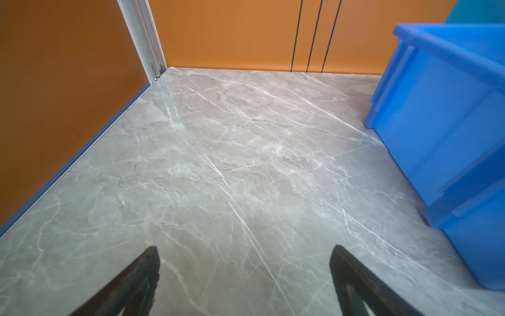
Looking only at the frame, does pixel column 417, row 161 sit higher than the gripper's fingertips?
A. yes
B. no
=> A.
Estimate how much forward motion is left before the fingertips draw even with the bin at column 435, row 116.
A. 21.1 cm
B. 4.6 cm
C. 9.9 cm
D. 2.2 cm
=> C.
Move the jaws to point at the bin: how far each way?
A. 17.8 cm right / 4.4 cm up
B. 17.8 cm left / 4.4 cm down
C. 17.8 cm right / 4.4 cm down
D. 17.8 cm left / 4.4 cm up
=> A.
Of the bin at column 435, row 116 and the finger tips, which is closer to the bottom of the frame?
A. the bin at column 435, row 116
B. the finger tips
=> B.
